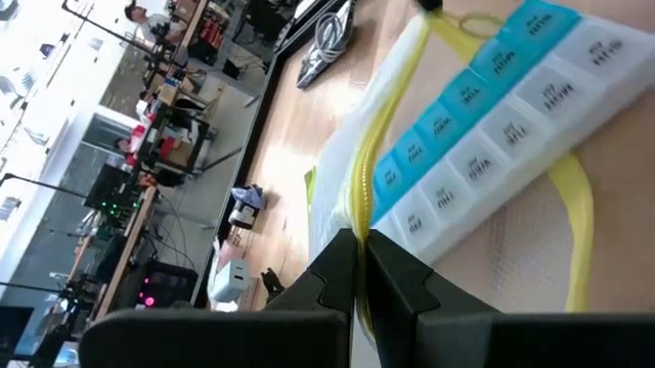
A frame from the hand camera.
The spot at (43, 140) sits 4.111 metres from the camera.
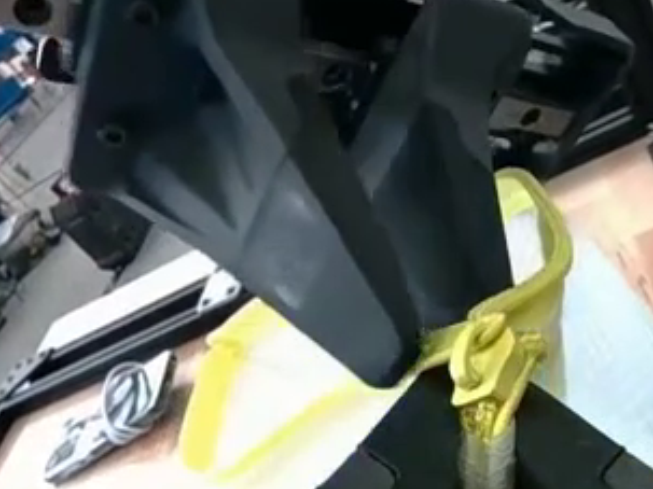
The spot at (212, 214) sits 0.126 metres from the camera.
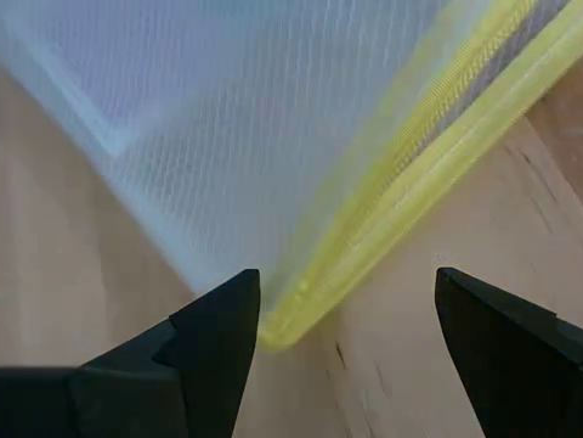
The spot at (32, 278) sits 0.178 metres from the camera.
